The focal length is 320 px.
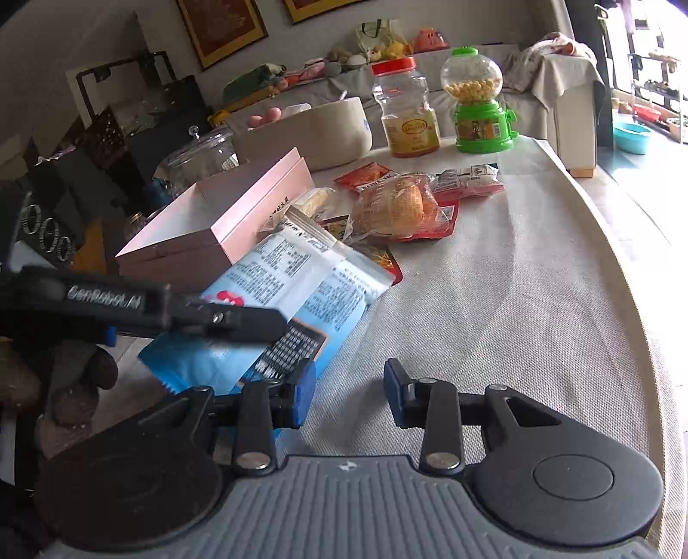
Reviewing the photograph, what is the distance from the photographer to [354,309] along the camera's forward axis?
0.638 feet

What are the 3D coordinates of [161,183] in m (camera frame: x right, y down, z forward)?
(-0.550, -0.318, 0.788)

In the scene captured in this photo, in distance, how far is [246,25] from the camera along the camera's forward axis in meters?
1.787

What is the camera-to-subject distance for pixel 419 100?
0.385m

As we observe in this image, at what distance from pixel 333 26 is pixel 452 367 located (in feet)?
8.184

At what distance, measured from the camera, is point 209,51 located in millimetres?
1969

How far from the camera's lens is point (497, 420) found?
6.9 centimetres

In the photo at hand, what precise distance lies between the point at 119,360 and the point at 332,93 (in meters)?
2.168

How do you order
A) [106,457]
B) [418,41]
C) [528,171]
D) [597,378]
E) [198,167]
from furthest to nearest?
[418,41]
[198,167]
[528,171]
[597,378]
[106,457]

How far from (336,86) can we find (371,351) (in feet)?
7.187

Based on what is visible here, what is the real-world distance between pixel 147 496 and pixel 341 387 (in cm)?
13.6

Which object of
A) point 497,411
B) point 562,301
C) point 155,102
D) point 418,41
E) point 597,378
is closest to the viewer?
point 497,411

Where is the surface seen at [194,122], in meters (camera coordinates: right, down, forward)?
(-1.275, -1.402, 2.156)

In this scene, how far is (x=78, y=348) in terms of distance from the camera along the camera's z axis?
0.126 m

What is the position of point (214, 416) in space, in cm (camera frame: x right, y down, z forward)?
(-4.0, 3.7, 8.3)

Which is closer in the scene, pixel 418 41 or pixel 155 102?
pixel 418 41

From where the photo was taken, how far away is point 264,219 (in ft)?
1.030

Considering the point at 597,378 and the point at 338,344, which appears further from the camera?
the point at 338,344

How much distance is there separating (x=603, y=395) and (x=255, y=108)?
2.585m

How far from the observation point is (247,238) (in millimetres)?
290

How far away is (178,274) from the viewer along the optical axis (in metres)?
0.302

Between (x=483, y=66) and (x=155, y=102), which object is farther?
(x=155, y=102)

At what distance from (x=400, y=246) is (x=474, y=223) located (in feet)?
0.222
